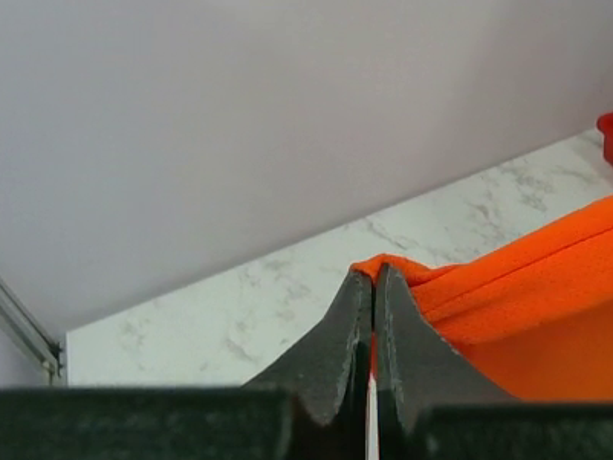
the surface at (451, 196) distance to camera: 97.2 cm
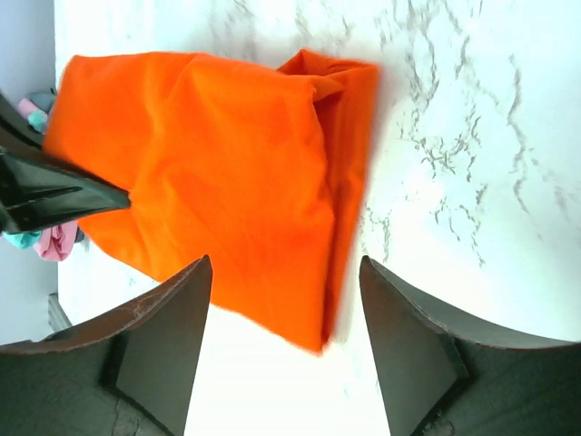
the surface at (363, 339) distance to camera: 22.7 cm
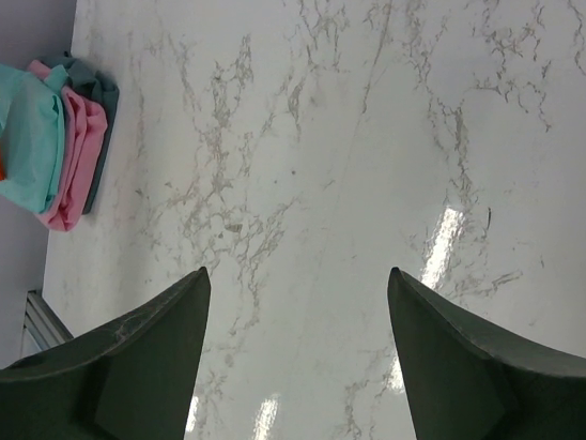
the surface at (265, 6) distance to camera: 38.9 cm
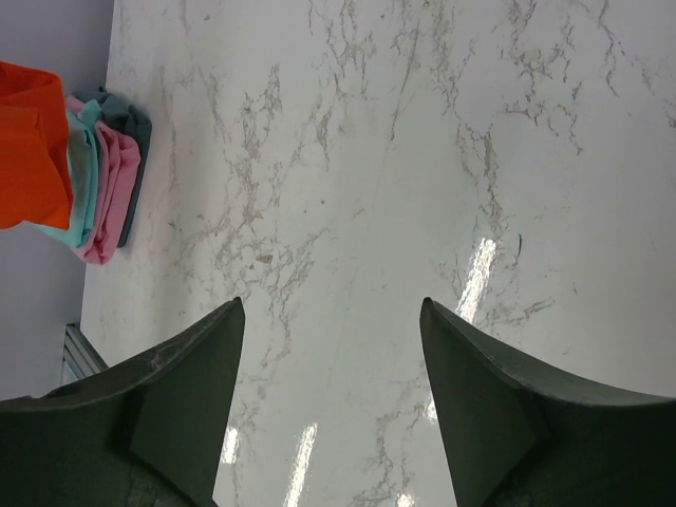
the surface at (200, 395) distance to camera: 10.3 cm
